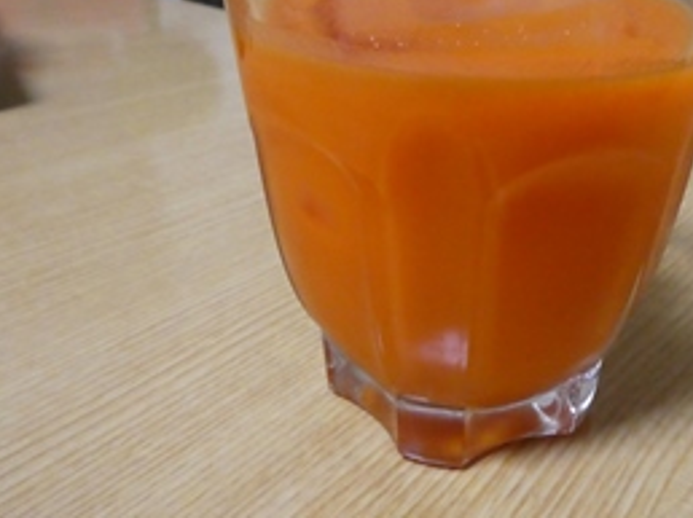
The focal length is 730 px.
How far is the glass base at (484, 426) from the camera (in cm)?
14.6
